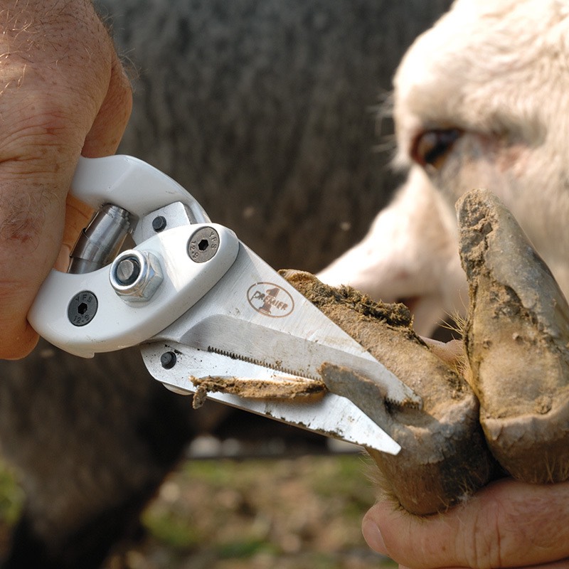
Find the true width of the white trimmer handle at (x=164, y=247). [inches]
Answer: 2.1 inches
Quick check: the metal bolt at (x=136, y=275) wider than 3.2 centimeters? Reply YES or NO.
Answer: NO
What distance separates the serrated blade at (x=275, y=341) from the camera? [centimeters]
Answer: 30.6 centimeters
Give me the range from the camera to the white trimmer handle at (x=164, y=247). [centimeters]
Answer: 32.4 centimeters
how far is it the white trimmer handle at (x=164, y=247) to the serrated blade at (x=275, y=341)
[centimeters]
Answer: 4.2 centimeters
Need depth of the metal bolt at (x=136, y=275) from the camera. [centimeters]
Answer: 31.5 centimeters
